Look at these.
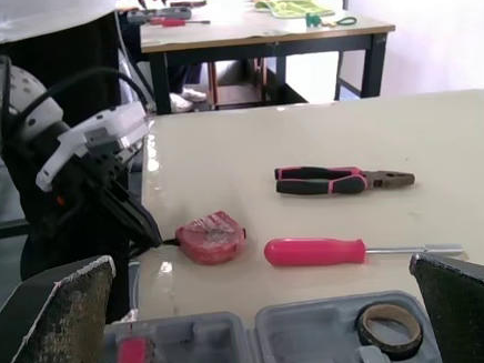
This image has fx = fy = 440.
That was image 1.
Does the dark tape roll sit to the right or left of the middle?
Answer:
right
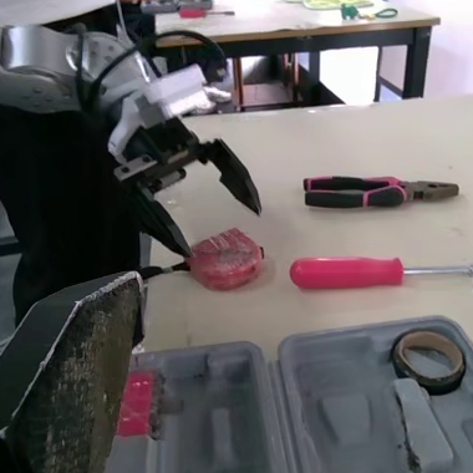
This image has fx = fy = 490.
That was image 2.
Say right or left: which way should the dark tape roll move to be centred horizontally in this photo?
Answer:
left
